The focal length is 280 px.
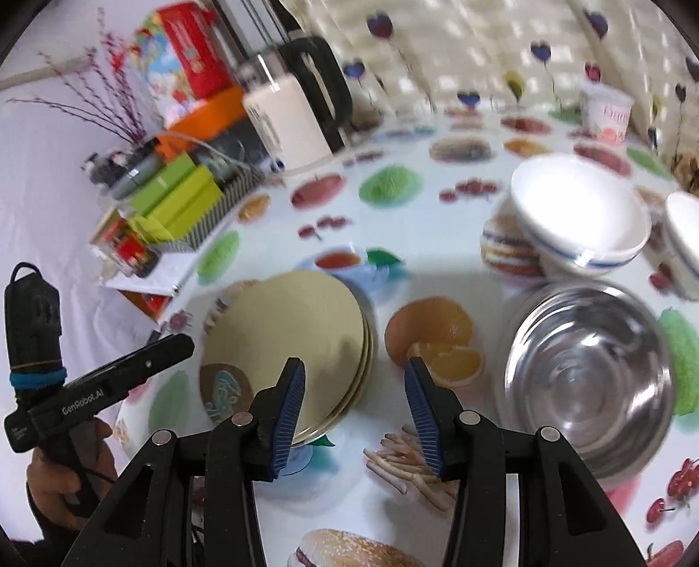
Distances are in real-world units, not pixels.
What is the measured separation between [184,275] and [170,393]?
0.228 m

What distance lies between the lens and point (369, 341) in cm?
20.0

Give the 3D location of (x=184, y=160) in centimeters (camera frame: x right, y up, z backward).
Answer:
(-32.4, 24.5, -44.1)

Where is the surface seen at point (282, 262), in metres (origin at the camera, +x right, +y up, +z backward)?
(-0.079, 0.024, -0.321)

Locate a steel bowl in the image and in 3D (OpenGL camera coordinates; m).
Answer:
(584, 375), at (0.157, -0.060, -0.129)

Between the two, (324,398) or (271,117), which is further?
(271,117)

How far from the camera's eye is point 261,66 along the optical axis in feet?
1.069

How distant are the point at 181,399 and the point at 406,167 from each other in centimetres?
41.0

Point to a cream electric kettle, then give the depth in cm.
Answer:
(289, 121), 38.5 cm

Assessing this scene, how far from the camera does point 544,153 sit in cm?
29.1

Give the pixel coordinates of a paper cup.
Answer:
[607,112]

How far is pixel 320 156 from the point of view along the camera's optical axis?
0.436 m

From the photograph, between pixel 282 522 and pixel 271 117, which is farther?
pixel 271 117

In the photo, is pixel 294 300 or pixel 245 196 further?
pixel 245 196

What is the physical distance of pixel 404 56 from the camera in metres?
0.415

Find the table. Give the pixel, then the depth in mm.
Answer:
(398, 230), 284 mm

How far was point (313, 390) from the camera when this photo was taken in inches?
6.73

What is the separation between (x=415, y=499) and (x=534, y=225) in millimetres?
181

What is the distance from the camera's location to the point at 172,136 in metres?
0.501

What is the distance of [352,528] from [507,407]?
0.398ft

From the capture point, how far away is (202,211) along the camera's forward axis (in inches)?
19.15
